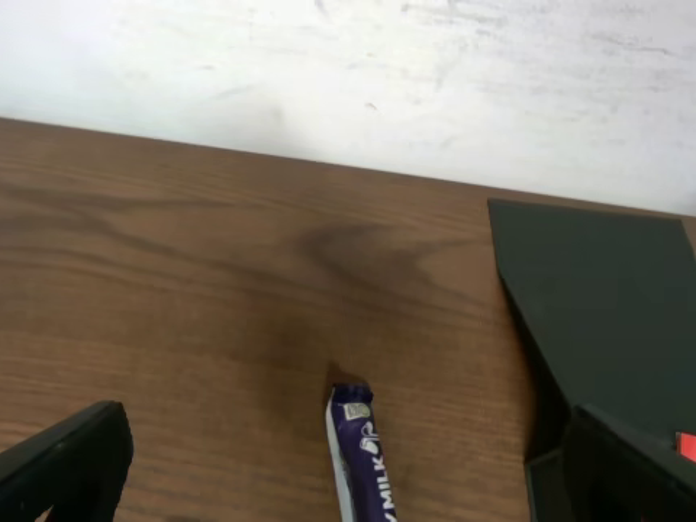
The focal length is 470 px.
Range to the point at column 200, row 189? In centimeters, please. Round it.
approx. 43 centimeters

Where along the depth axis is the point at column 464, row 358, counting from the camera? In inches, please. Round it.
approx. 15 inches

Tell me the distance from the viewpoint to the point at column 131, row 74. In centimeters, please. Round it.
approx. 43 centimeters

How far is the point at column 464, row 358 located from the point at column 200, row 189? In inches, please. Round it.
approx. 11 inches

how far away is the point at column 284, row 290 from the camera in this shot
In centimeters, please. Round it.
approx. 38 centimeters

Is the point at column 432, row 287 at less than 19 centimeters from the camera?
no

